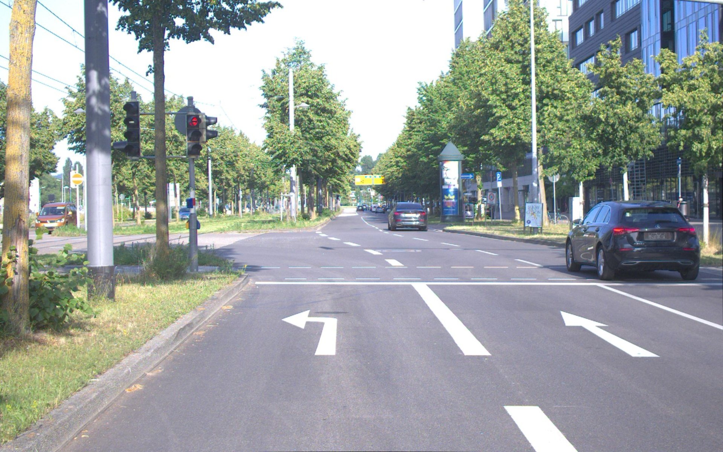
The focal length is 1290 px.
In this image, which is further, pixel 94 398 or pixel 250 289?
pixel 250 289

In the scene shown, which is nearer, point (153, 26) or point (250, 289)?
point (250, 289)

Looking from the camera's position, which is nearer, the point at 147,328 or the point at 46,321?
the point at 46,321

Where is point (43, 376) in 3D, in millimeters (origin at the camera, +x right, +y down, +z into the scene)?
(-2411, 1175, 9867)

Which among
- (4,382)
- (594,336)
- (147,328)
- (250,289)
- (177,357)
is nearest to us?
(4,382)

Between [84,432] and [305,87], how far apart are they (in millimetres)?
69148

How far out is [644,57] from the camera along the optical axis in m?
40.2

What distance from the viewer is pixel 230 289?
18.8 metres

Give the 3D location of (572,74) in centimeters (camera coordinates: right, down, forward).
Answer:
(923, -632, 5574)

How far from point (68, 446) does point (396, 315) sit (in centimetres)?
897

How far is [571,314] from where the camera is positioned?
660 inches

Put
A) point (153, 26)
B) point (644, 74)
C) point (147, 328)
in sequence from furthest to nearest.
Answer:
point (644, 74)
point (153, 26)
point (147, 328)

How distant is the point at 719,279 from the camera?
23.5m

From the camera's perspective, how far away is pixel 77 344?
38.3 feet

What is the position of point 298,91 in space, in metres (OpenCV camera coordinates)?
(-3.57, -7.60, 76.13)

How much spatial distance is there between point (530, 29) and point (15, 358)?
156 feet

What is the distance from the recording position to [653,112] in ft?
129

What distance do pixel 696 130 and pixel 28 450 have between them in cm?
2600

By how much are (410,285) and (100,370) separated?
491 inches

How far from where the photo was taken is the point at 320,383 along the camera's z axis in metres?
10.5

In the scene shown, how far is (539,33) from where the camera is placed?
184ft

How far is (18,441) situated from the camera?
282 inches

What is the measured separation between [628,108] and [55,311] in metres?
29.4
